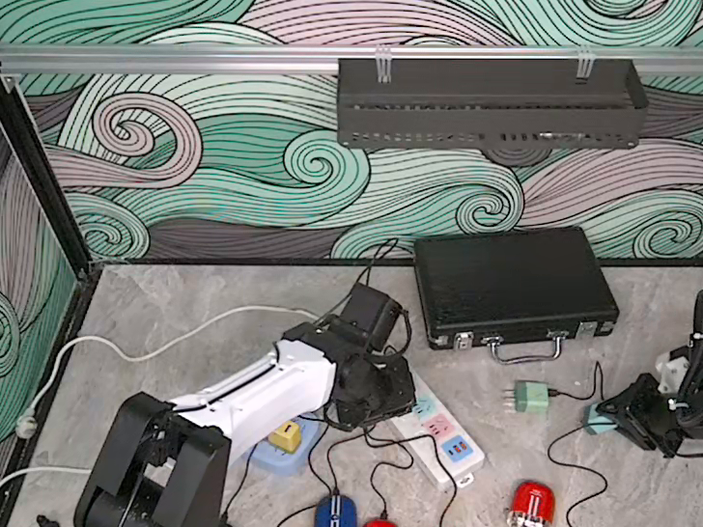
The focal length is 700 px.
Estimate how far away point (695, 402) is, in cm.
77.5
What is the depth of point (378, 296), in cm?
77.7
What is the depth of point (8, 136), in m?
1.048
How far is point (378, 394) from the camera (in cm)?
82.9
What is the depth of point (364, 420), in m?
0.832
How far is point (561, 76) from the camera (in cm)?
97.2
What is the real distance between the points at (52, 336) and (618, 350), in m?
0.934
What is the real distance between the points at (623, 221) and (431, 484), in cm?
59.9
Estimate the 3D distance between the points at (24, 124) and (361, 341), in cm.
66.2
